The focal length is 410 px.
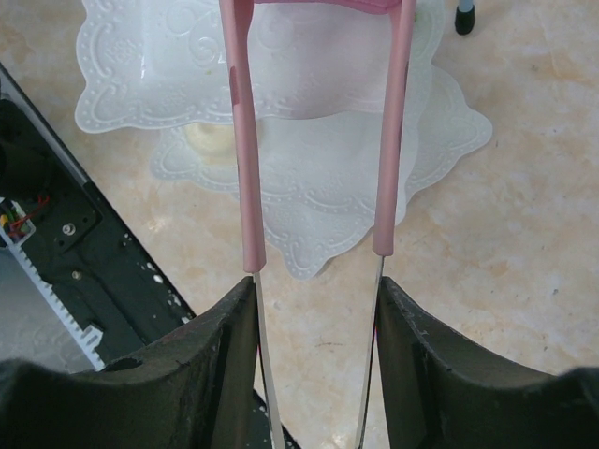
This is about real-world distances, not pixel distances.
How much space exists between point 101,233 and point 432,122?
1.280 ft

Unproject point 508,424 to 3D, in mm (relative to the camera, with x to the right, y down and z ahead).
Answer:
(25, 24, 45)

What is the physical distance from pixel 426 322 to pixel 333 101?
10.5cm

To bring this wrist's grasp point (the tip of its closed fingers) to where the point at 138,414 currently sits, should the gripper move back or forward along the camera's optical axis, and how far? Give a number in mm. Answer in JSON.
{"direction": "back", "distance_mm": 97}

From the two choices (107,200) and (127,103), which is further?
(107,200)

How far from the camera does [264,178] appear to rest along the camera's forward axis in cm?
30.5

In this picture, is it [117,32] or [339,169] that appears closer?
[117,32]

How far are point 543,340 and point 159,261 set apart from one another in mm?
414

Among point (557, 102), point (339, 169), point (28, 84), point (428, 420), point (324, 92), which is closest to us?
point (428, 420)

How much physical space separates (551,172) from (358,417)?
1.035 ft

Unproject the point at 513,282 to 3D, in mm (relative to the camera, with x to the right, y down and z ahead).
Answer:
(212, 57, 384)

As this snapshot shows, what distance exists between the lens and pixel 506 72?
39.3 centimetres

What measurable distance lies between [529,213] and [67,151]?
0.526m

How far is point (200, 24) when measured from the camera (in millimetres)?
188

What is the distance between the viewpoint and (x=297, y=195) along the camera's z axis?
298mm

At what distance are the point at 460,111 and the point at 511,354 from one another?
244 mm

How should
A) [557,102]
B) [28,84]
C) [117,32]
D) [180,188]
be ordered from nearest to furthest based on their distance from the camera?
[117,32], [557,102], [180,188], [28,84]

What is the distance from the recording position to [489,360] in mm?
74

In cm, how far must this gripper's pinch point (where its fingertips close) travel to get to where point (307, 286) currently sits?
28.6

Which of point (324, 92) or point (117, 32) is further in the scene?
point (117, 32)

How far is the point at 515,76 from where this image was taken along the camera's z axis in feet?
1.282

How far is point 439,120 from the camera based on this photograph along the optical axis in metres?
0.398

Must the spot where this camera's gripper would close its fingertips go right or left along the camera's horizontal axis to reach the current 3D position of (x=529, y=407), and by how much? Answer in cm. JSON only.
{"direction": "right", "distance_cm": 1.7}

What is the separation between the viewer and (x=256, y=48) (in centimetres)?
18.1

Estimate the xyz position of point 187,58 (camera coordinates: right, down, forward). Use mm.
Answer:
(-51, -76, 190)

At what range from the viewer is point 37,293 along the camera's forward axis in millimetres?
498

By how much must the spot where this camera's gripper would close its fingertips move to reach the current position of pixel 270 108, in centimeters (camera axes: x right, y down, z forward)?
(-2.0, -7.1, 2.4)
